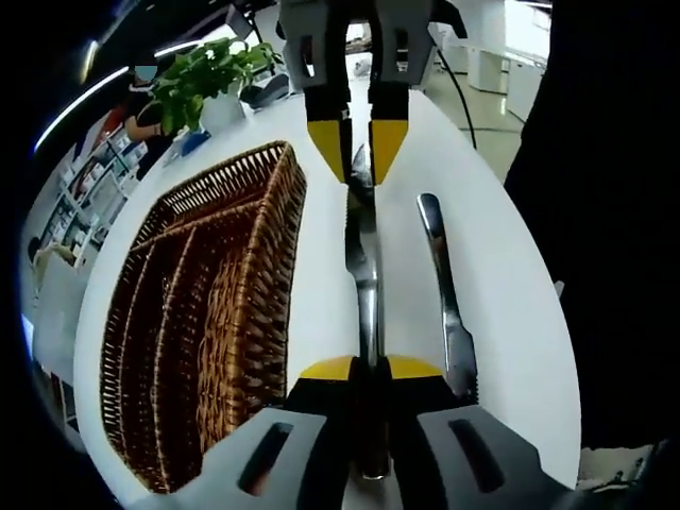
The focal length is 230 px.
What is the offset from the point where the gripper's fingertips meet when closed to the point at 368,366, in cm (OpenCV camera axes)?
(0.7, 0.7, -0.9)

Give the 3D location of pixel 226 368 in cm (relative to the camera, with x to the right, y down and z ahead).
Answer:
(-10.0, 7.9, 13.2)

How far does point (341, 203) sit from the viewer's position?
0.659 ft

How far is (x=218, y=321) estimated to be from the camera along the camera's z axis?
15.3 centimetres

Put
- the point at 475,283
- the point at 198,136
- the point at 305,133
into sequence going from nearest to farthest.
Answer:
the point at 475,283
the point at 305,133
the point at 198,136

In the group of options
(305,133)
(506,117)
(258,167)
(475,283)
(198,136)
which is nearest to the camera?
(475,283)

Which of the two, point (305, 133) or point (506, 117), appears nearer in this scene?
point (305, 133)

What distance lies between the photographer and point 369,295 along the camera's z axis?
12.7cm

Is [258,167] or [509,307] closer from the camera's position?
[509,307]

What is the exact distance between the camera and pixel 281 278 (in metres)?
0.149

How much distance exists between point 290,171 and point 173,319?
0.163m

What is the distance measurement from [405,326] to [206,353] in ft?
0.511

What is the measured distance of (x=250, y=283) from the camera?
0.116 meters

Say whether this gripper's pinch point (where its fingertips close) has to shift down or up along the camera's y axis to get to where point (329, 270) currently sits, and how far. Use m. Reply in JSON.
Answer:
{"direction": "up", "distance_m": 0.044}

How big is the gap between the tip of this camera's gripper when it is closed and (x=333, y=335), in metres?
0.021

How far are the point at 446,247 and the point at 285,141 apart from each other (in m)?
0.181

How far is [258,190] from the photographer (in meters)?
0.233

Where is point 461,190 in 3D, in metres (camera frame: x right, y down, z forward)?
(0.094, -0.066, 0.186)

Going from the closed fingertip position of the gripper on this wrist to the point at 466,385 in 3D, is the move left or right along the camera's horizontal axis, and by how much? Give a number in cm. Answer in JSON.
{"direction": "right", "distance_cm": 6.4}

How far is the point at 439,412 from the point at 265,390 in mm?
95

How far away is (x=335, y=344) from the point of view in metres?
0.135

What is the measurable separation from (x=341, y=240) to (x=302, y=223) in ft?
0.149

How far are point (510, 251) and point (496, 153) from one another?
5.593 feet

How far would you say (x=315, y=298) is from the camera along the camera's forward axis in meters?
0.155

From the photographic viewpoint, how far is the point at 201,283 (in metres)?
0.161

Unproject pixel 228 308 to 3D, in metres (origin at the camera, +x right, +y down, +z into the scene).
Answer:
(-0.107, 0.038, 0.158)
